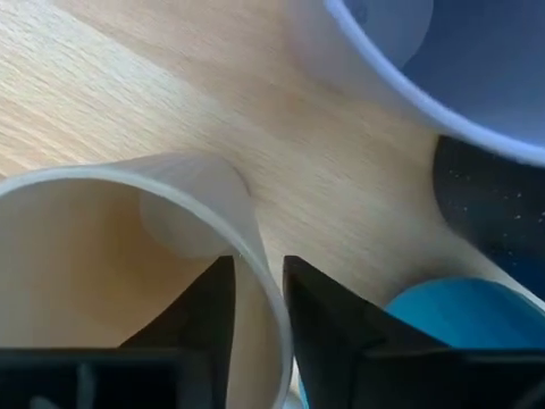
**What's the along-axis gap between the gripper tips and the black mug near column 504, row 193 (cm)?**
1.3cm.

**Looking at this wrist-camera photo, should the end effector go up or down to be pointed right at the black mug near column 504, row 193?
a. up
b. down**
a

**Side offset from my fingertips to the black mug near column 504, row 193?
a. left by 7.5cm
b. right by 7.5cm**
b

